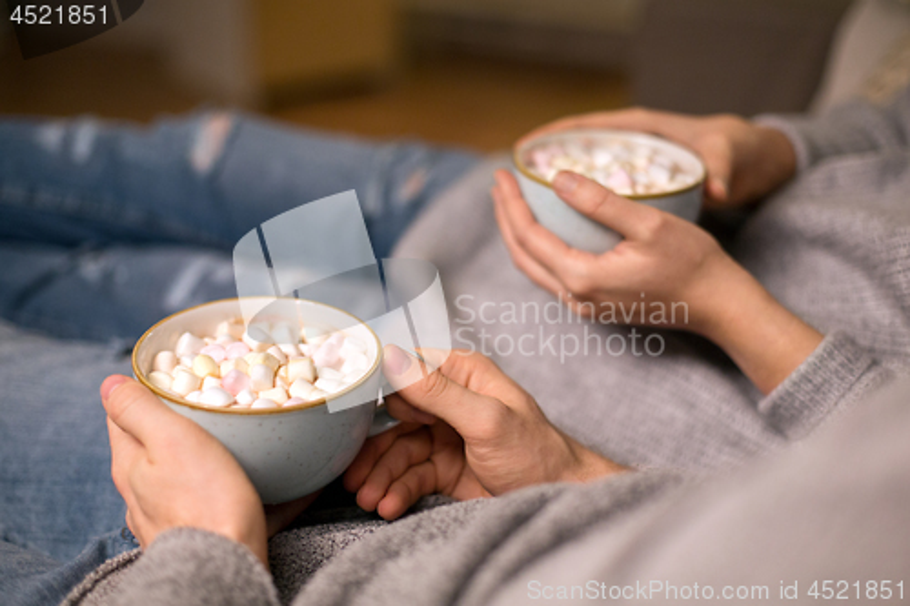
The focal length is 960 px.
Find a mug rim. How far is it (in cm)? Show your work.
Position in the image: (250, 410)
Edges: (133, 366), (379, 363)
Size in pixels = sqrt((379 - 133)**2 + (366 - 363)**2) = 246 px
True size ~ 11.3 cm
Depth = focal length * true size / size in pixels = 960 * 11.3 / 246 = 44.1 cm
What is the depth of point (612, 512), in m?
0.444
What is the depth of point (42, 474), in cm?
58.7
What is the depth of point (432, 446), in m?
0.564
